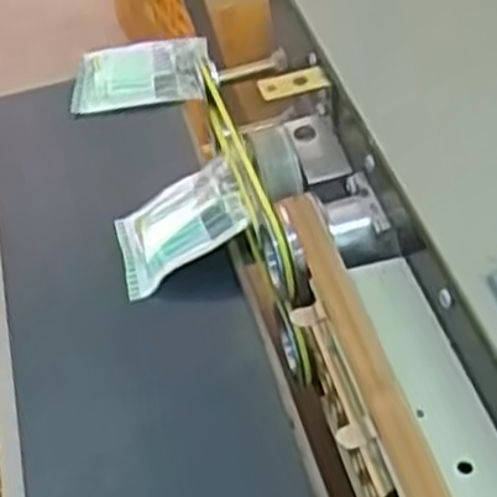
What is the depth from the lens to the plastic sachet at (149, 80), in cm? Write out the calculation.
Edge pixels: (74, 83), (210, 64)
Physical size across the view ≈ 10.2 cm
Size in the image = sqrt((210 - 74)^2 + (83 - 64)^2) = 137 px
Focal length ≈ 930 px
Depth = focal length * physical size / size in the image = 930 * 10.2 / 137 = 69.2 cm
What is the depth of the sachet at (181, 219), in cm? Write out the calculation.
Edge pixels: (124, 264), (239, 190)
Physical size across the view ≈ 8.1 cm
Size in the image = sqrt((239 - 124)^2 + (264 - 190)^2) = 137 px
Depth = focal length * physical size / size in the image = 930 * 8.1 / 137 = 55.0 cm
